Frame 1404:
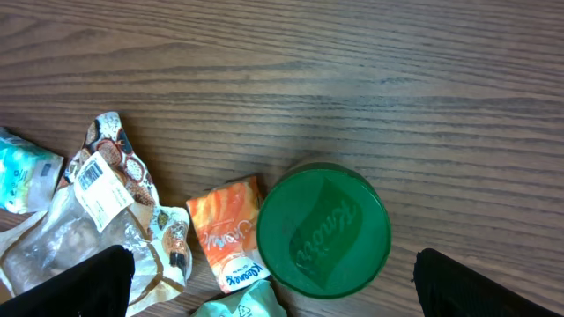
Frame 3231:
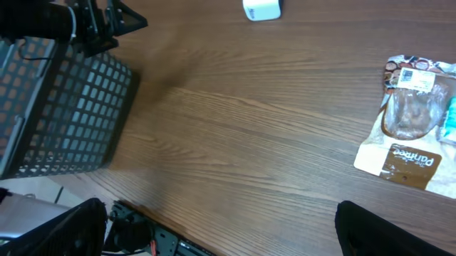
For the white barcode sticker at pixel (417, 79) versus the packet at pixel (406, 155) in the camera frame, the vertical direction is up.
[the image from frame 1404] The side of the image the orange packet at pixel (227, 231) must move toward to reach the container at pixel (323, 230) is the right.
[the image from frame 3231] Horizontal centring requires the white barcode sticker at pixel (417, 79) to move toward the left.
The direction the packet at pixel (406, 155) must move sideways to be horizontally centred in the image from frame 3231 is left.
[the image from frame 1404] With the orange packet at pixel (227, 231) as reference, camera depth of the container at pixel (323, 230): closer.
